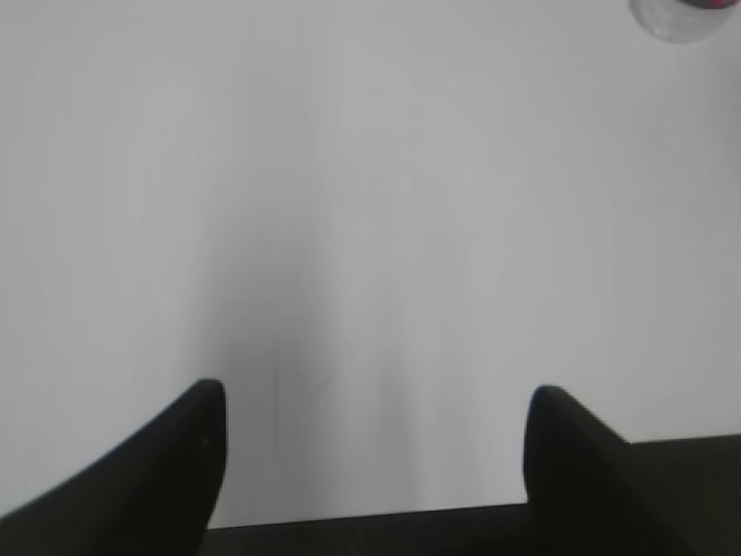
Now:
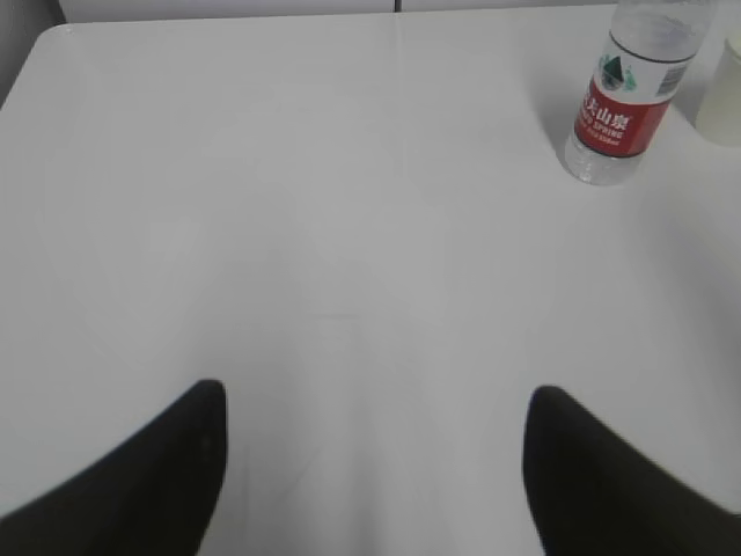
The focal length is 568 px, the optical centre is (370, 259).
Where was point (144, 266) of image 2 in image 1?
[145, 146]
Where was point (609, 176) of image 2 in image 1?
[690, 31]
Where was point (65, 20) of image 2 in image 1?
out of view
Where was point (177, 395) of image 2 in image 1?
[193, 294]
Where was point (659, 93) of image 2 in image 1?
out of view
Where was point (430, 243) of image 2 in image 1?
[470, 118]
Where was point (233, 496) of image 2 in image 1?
[257, 401]
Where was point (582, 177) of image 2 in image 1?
[658, 32]
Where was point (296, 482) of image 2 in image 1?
[323, 388]
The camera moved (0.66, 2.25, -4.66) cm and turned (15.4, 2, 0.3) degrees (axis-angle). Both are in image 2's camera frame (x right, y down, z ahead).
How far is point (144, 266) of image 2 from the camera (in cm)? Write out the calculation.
In image 1: (145, 146)
Lens distortion: small
With the camera's turn undone = (145, 146) rotated by (-15.4, -2, -0.3) degrees = (125, 301)
Parallax in y = 301 − 266 = 35 px
Pixels from centre = 301 − 259 = 42 px
Depth = (focal length × move down − pixels from centre × move ahead) ÷ parallax = (568 × 2.25 − 42 × (-4.66)) ÷ 35 = (1278 − (-195.72)) ÷ 35 = 1473.72 ÷ 35 = 42.1 cm
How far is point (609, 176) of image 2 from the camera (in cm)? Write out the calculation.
In image 1: (690, 31)
Lens distortion: small
With the camera's turn undone = (690, 31) rotated by (-15.4, -2, -0.3) degrees = (644, 196)
Parallax in x = 644 − 609 = 35 px
Pixels from centre = 644 − 370 = 274 px
Depth = (focal length × move right − pixels from centre × move ahead) ÷ parallax = (568 × 0.66 − 274 × (-4.66)) ÷ 35 = (374.88 − (-1276.84)) ÷ 35 = 1651.72 ÷ 35 = 47.2 cm
